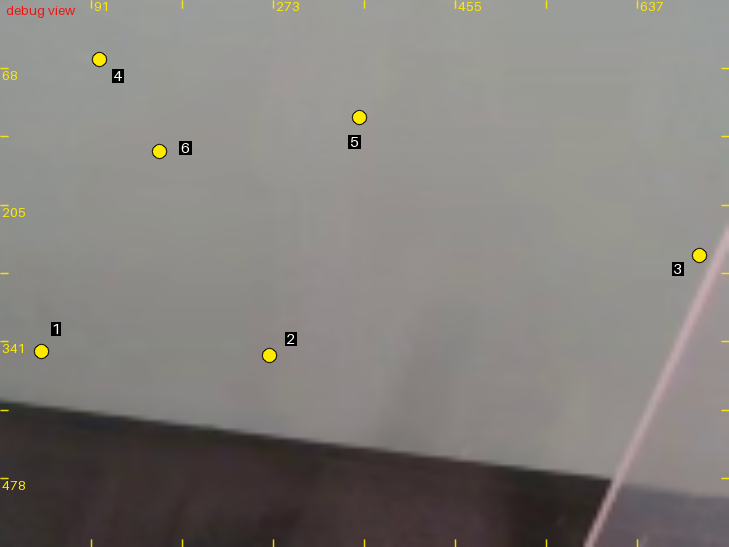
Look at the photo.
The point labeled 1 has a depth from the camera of 0.660 m.
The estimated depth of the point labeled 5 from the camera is 0.528 m.
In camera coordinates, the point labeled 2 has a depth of 0.647 m.
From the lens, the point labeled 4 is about 0.518 m away.
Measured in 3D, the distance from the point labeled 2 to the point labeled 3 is 0.339 m.
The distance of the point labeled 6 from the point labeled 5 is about 0.140 m.
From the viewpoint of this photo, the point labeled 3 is 0.566 m away.
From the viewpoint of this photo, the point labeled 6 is 0.551 m away.
